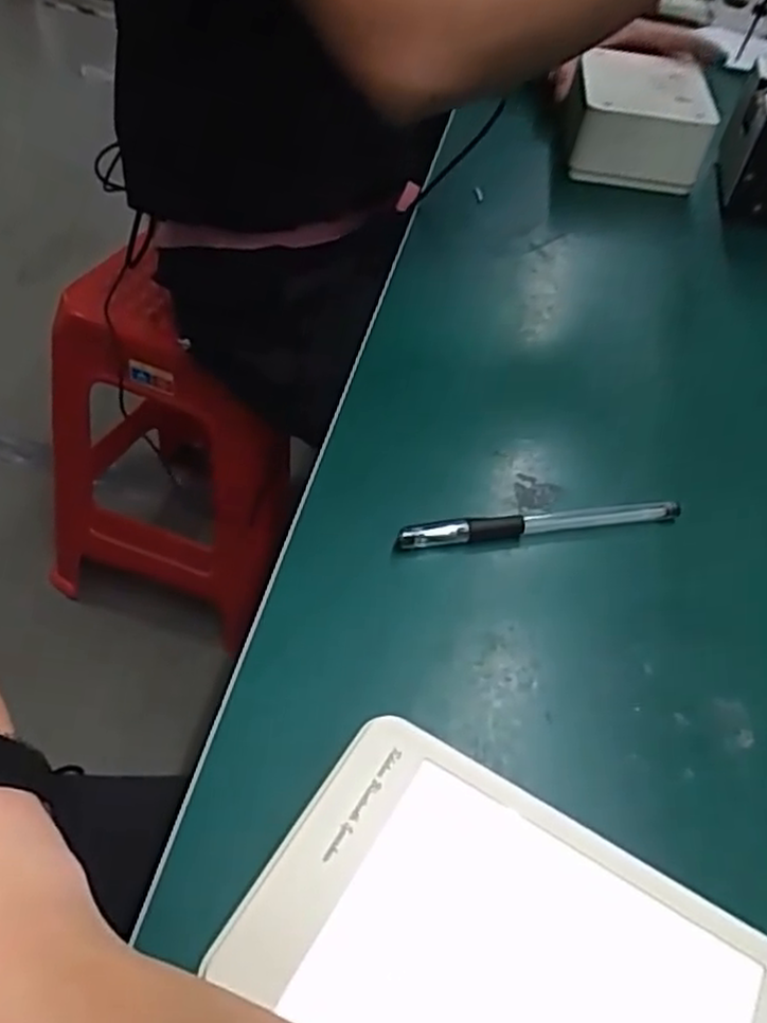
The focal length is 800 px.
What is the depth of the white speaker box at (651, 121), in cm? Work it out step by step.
Edges: (564, 121), (720, 121)
True span ≈ 13.3 cm
Span in the image = 720 - 564 = 156 px
Distance from the camera = focal length * true span / span in the image = 800 * 13.3 / 156 = 68.2 cm
